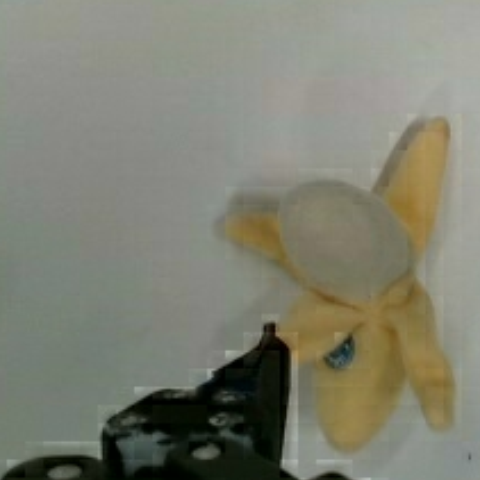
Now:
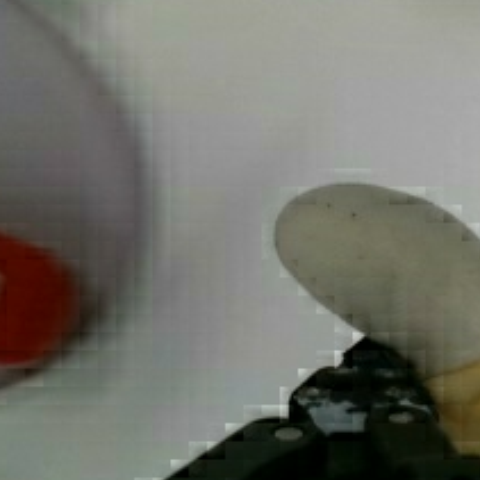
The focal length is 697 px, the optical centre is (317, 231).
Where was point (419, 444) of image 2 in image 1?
on the gripper
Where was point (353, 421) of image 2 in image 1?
on the gripper
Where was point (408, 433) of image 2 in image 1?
on the gripper
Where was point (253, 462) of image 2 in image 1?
on the gripper
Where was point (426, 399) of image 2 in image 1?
on the gripper
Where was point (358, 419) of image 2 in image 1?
on the gripper
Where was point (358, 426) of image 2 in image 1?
on the gripper
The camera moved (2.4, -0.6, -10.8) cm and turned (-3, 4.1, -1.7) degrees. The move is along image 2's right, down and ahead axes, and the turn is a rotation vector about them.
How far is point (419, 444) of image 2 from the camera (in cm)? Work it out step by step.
In image 1: it moves with the camera, so can't triangulate
Estimated depth ≈ 10.4 cm
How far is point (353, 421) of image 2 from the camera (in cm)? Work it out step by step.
In image 1: it moves with the camera, so can't triangulate
Estimated depth ≈ 11.8 cm
